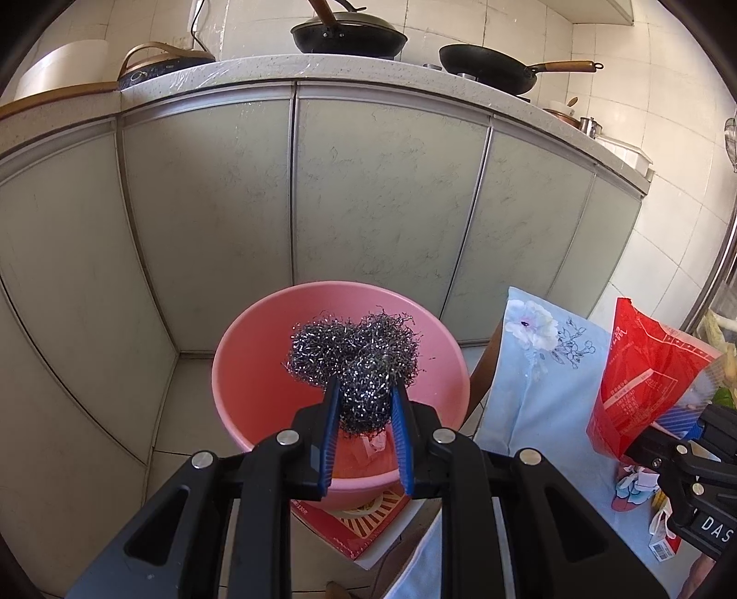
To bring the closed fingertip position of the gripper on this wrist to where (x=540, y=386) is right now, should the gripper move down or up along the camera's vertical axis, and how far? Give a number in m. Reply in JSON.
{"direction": "down", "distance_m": 0.040}

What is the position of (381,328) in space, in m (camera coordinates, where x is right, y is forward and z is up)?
(0.007, 0.147, -0.008)

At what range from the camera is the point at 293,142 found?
44.2 centimetres

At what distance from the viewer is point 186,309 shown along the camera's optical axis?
24.71 inches

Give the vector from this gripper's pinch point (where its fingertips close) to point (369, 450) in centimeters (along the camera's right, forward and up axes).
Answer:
(0.4, 23.9, -16.2)

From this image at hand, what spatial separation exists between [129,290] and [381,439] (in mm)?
604

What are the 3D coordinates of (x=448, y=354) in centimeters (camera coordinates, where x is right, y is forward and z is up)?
(7.8, 26.3, -4.1)

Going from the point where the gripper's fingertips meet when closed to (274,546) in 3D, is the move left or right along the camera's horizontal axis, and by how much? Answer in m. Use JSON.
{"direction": "left", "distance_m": 0.019}

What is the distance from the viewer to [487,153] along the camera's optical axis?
50.1 cm

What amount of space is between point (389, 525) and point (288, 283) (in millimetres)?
533

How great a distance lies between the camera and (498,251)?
67.3 centimetres

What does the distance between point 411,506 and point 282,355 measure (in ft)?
0.971

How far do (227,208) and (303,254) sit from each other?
0.195 meters

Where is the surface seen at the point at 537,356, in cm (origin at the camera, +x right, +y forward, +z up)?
(18.8, 27.1, -4.9)

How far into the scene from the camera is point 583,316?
0.953 metres

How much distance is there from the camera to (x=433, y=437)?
0.256ft

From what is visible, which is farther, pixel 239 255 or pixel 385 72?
pixel 239 255

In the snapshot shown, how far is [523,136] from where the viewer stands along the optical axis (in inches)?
18.72

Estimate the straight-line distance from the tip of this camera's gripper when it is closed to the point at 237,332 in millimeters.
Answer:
169

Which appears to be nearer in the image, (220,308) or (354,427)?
(354,427)

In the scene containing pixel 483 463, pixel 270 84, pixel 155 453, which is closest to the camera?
pixel 483 463

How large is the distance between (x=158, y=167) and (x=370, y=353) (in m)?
0.586

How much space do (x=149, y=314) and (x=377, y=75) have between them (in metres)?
0.725

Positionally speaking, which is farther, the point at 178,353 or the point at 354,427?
the point at 178,353

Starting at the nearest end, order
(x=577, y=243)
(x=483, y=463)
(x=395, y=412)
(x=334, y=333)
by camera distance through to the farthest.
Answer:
(x=483, y=463) < (x=395, y=412) < (x=334, y=333) < (x=577, y=243)

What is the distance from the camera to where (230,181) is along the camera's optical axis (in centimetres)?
46.3

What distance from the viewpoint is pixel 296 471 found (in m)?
0.070
